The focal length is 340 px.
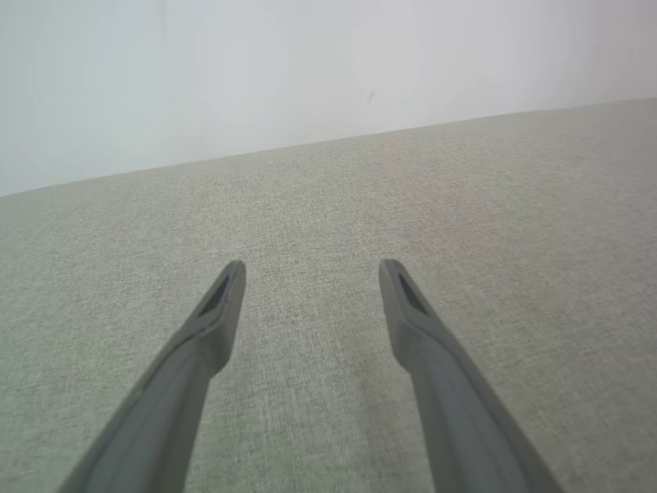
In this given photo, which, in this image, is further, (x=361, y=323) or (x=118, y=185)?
(x=118, y=185)

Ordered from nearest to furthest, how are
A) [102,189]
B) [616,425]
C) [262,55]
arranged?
[616,425] < [102,189] < [262,55]

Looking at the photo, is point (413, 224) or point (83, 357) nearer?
point (83, 357)

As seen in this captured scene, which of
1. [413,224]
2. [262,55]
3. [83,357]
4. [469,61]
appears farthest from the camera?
[469,61]

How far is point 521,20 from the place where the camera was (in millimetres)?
524

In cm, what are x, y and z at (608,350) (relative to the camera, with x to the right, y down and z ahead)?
(12.2, 4.5, 14.5)

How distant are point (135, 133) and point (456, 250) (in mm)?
492

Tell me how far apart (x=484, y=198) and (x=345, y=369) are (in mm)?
167

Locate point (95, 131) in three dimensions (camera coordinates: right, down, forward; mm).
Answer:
(-339, -169, 465)

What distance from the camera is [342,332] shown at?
15.4cm

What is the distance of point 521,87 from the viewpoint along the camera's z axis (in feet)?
1.926

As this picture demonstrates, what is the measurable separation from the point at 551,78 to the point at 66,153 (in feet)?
2.611

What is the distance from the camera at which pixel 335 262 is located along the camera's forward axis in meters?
0.191

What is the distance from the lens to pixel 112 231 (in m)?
0.231

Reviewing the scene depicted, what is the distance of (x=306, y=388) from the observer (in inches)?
5.26

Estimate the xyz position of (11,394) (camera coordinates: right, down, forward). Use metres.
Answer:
(-0.142, 0.066, 0.133)

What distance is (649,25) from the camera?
56.5 cm

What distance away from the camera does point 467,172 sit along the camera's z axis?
27.3cm

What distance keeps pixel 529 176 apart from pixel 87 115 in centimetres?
54.9

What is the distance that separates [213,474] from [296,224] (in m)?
0.149

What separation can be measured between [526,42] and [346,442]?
2.170ft

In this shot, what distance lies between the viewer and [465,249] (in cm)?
19.7
